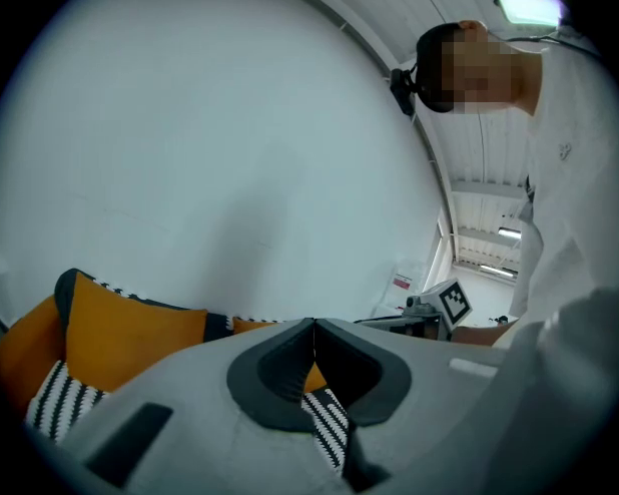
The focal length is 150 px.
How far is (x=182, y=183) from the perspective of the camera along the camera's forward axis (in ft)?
1.43

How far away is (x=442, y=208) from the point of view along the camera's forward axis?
2117 millimetres

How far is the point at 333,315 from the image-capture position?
1018 millimetres

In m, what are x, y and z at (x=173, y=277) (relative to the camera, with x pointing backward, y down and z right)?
(-0.477, 0.118, -0.535)

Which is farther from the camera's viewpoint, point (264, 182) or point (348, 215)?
point (348, 215)

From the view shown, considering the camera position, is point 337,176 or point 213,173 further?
point 337,176

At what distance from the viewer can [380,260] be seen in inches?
47.10

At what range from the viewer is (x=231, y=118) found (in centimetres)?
45.9

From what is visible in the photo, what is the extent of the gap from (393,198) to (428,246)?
4.588ft

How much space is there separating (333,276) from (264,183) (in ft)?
2.14

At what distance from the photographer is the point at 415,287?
1135 mm

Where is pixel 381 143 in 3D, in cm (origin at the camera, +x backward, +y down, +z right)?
(-93.7, -78.2, 53.6)

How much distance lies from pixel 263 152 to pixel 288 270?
1.823 feet

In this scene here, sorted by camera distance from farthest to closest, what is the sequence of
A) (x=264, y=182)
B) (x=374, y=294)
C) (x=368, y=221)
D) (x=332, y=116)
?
(x=374, y=294) > (x=368, y=221) > (x=332, y=116) > (x=264, y=182)

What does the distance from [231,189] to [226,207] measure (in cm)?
7.4

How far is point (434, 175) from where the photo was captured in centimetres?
166.8

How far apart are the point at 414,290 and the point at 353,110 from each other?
4.779 ft

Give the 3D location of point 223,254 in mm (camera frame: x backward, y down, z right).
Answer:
(-574, 27, -351)

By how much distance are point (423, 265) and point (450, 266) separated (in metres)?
4.89

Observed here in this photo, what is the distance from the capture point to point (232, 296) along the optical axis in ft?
2.05

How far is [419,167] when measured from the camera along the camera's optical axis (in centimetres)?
134.6

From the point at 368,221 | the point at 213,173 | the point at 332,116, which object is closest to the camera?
the point at 213,173
